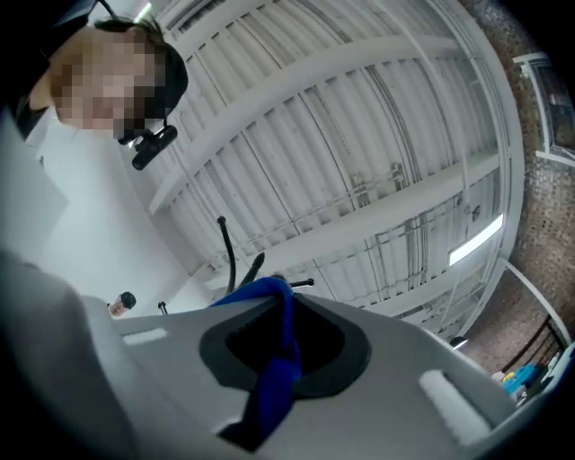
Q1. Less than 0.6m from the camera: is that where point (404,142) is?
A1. No.

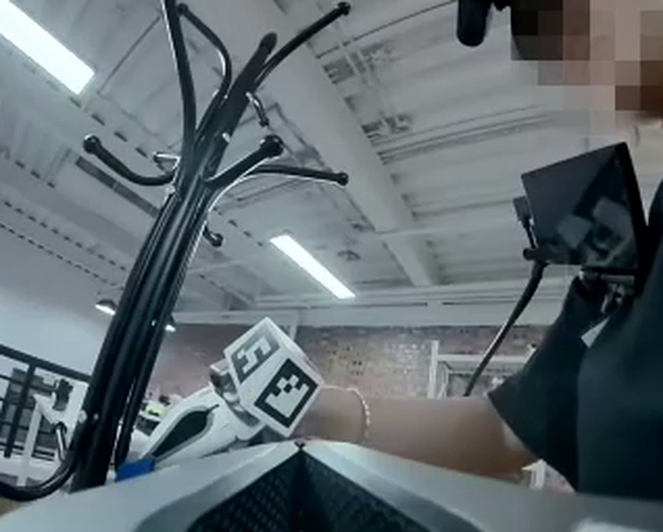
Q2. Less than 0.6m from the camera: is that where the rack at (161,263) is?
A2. Yes.

